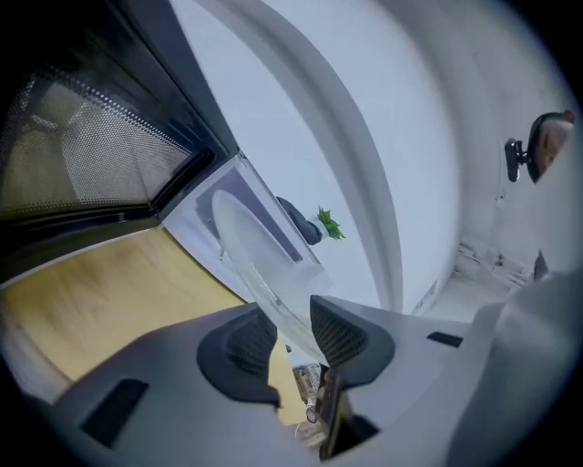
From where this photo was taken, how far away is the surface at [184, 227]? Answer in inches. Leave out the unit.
10.8
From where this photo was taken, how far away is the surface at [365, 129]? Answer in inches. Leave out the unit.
17.7
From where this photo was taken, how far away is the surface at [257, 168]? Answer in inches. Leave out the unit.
20.8
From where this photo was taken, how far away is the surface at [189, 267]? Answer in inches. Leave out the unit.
10.6
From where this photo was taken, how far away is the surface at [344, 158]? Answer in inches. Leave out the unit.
24.2
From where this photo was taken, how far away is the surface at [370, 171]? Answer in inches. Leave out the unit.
23.2
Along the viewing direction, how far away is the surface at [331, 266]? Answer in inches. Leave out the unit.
30.6
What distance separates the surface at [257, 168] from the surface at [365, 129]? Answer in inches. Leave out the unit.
19.1
